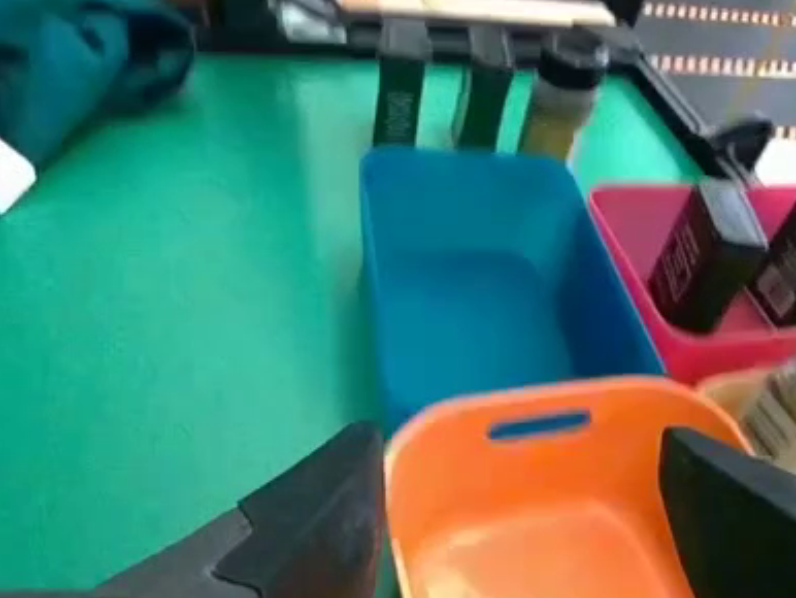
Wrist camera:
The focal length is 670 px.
Question: Which vertical way does the arm shift, in its camera's picture, to aim straight at the orange tray at (x=543, y=518)?
Answer: To face the orange tray at (x=543, y=518) head-on, the arm should shift in its camera frame down.

Question: what sideways move puts the gripper in line with the orange tray at (x=543, y=518)?
Answer: I need to move sideways to line up with the orange tray at (x=543, y=518), and the move is 0.024 m right.

Question: Give the along-axis distance from the fingertip plane to the orange tray at (x=543, y=518).
Answer: Only counting the approach direction, the orange tray at (x=543, y=518) is forward of the fingertip plane by 0.169 m.

